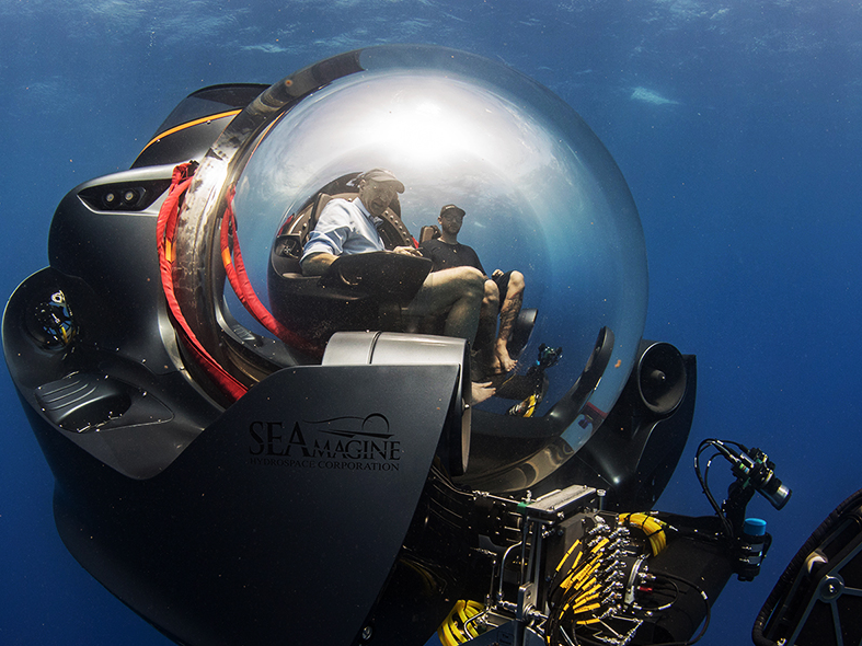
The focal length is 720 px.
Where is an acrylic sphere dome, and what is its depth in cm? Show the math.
Position in the image: (505, 223)
Edge pixels: (349, 75), (622, 383)
Apparent size = sqrt((622 - 349)^2 + (383 - 75)^2) = 412 px
Real size: about 167.9 cm
Depth = focal length * real size / apparent size = 720 * 167.9 / 412 = 293.4 cm
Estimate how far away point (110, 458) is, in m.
3.03
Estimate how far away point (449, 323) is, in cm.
268.9
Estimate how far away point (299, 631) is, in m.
2.68
